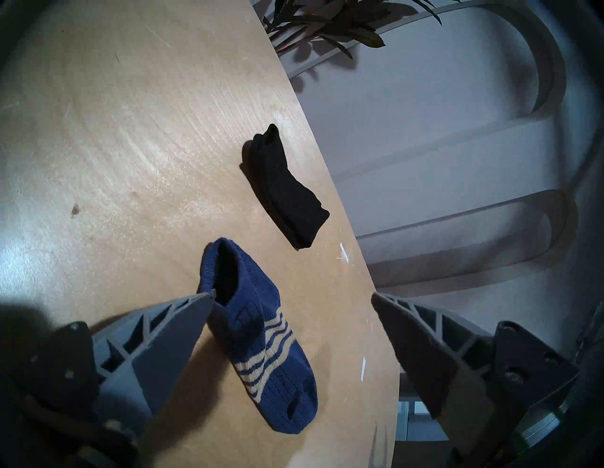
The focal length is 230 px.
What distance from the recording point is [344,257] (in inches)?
17.31

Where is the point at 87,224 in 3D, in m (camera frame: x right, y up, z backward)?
(-0.112, 0.004, -0.106)

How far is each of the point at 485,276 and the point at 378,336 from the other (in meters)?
2.009

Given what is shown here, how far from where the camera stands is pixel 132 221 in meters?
0.129

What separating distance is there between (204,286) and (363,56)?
5.764 feet

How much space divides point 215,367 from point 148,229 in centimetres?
10.6

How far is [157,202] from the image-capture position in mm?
146

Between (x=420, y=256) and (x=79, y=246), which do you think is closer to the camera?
(x=79, y=246)

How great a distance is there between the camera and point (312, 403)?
0.215 m

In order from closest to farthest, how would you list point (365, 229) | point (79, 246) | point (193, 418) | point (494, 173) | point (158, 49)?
point (79, 246) → point (193, 418) → point (158, 49) → point (494, 173) → point (365, 229)

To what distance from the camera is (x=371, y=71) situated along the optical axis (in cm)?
139.2

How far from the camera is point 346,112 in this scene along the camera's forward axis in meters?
1.584

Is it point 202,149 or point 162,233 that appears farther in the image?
point 202,149

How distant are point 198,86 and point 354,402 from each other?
47.6cm

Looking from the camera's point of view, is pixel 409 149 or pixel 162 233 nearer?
pixel 162 233

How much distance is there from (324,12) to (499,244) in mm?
2187

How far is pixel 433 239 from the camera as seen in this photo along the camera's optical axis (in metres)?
1.929

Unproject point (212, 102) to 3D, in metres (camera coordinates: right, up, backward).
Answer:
(-0.084, 0.127, -0.212)

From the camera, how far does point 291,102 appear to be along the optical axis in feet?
1.257

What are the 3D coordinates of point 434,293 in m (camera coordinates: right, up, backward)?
(1.263, -0.556, -2.001)

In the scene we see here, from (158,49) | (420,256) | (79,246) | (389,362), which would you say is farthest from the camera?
(420,256)

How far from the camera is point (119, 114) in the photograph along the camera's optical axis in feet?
0.427

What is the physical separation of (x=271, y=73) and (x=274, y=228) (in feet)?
0.845
